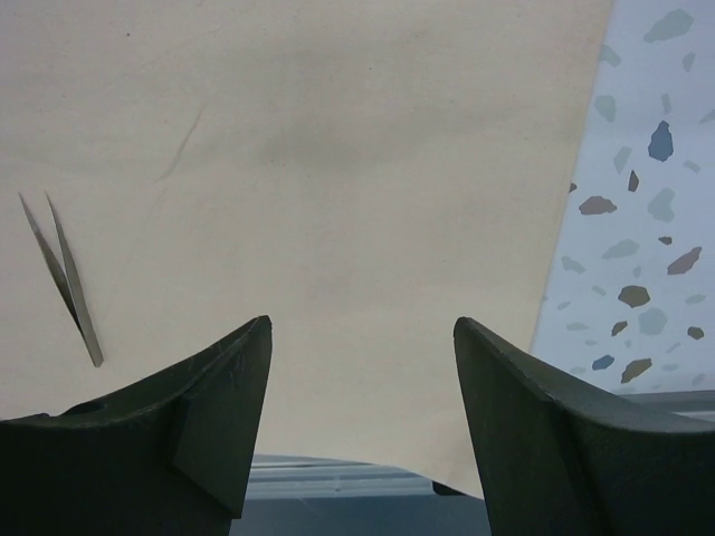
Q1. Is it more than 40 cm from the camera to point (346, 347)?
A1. no

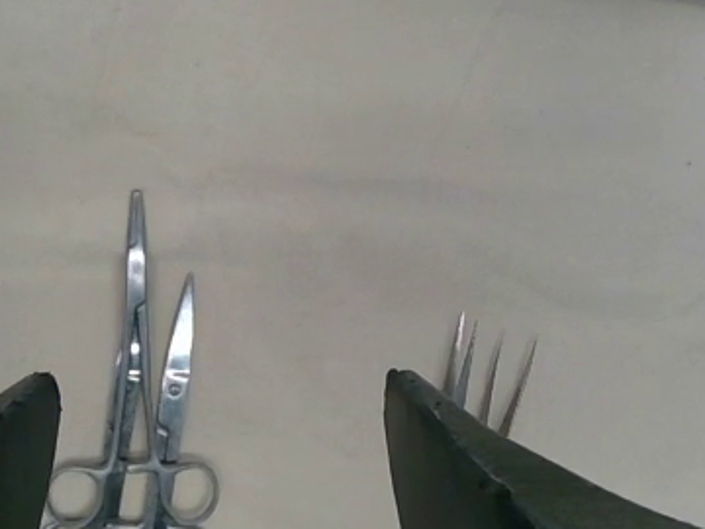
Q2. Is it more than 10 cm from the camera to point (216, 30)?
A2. yes

